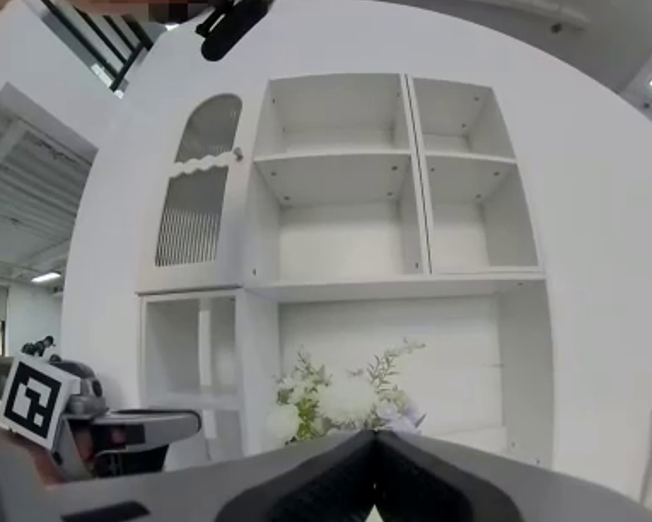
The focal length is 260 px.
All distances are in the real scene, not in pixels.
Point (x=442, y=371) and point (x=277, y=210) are 28.3 in apart.
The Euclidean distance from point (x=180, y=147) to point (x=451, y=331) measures 37.8 in.
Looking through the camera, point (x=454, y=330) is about 27.6 in away.
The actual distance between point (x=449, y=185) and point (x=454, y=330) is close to 17.4 in.
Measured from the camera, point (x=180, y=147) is 27.8 in away.
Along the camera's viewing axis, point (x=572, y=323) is 23.2 in out.
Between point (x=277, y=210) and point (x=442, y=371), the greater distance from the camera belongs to point (x=277, y=210).
